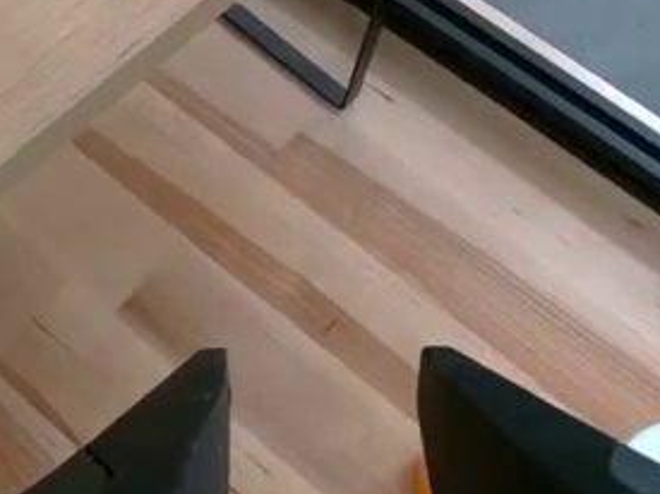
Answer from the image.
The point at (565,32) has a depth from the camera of 147.3 centimetres.
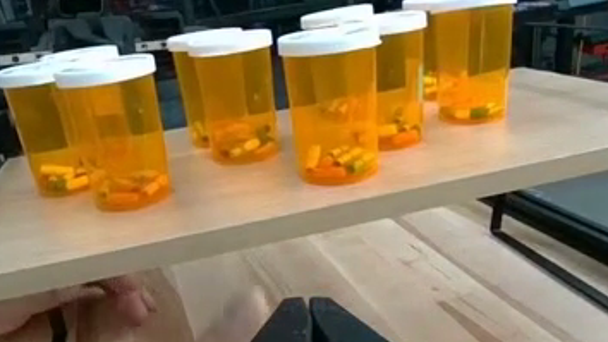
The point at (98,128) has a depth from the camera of 24.2 centimetres.
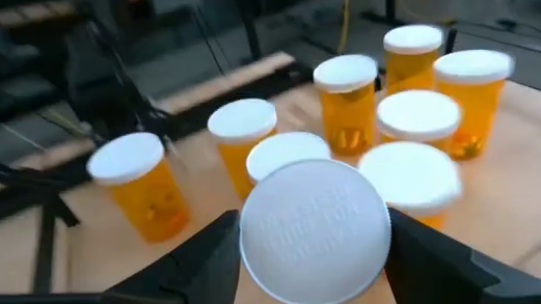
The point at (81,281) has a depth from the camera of 22.6 centimetres.
